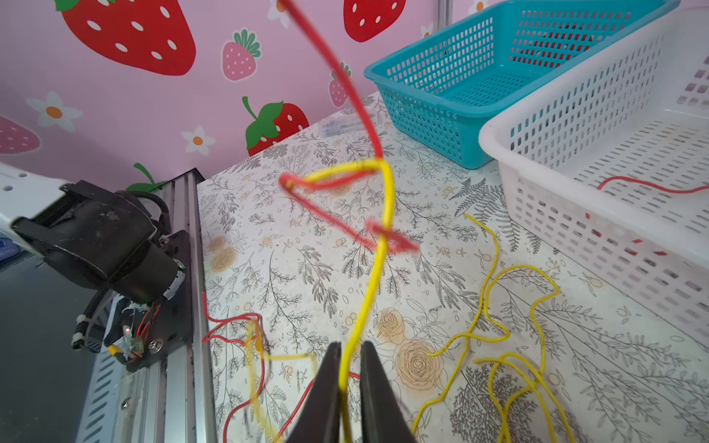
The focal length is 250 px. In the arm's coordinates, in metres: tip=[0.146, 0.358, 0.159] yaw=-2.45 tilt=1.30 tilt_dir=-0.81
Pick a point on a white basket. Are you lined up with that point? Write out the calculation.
White basket: pixel (616, 119)
Where the gripper would land, going straight down: (390, 429)
Gap right in the picture: about 0.328 m
Gap up in the picture: about 0.270 m
Picture right, in the arm's axes = (cos(yaw), sin(yaw)) = (cos(-2.45), sin(-2.45)) = (-0.770, -0.638)
Picture up, in the arm's axes = (-sin(yaw), cos(yaw)) = (0.638, -0.770)
Move = gap right * picture right + gap up * picture up = 0.328 * (-0.770, -0.638) + 0.270 * (0.638, -0.770) = (-0.080, -0.417) m
New position = tip + move = (0.146, 0.358) + (-0.080, -0.417) = (0.066, -0.059) m
Length of the move = sqrt((-0.080)^2 + (-0.417)^2) = 0.425 m
Lined up (within 0.02 m)? 0.425 >= 0.02, so no
